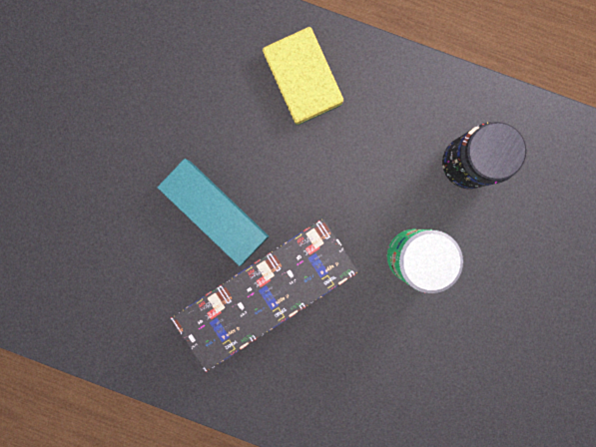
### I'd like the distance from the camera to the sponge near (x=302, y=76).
Its depth is about 28.1 inches.

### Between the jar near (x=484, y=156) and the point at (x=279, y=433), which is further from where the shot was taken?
That would be the point at (x=279, y=433).

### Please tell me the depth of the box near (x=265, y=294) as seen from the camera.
It's about 26.7 inches away.

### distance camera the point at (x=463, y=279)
29.0 inches from the camera.

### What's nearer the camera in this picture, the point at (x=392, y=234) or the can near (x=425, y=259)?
Going with the can near (x=425, y=259).

